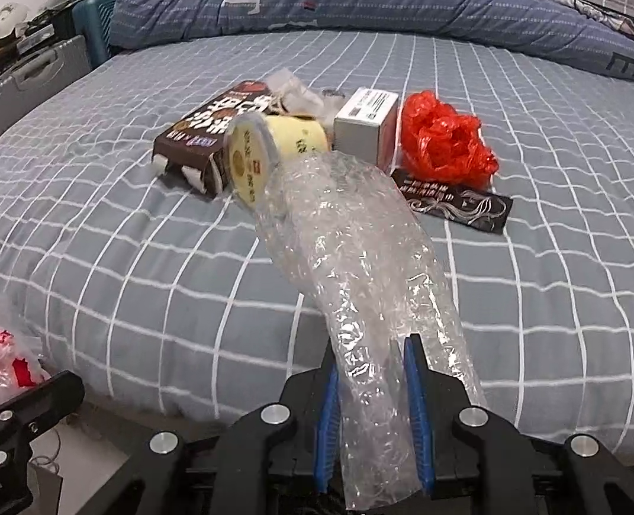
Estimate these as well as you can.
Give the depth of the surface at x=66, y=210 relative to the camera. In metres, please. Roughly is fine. The camera is 0.35 metres from the surface at x=66, y=210.
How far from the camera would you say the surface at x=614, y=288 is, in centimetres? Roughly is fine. 22 centimetres.
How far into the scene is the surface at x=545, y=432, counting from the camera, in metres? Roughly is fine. Looks like 0.18 metres.
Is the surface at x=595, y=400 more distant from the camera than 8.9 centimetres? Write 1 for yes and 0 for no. 1
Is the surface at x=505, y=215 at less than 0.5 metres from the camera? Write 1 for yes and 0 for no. 1
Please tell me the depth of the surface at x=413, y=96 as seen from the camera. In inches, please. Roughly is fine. Depth: 13 inches.
